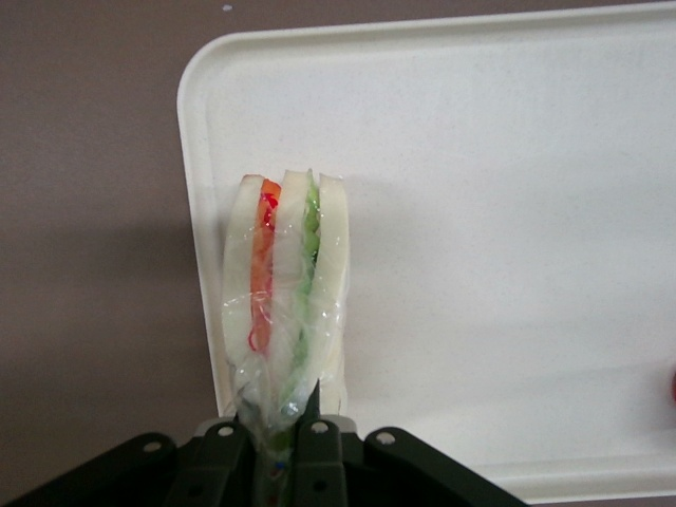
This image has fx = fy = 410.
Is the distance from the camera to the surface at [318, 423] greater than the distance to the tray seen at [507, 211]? nope
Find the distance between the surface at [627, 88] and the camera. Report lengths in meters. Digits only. 0.208
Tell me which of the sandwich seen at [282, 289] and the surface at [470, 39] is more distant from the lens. surface at [470, 39]
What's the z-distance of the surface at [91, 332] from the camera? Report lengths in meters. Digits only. 0.235
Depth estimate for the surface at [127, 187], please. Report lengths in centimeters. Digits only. 22.1
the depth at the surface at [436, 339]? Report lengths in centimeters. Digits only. 23.2
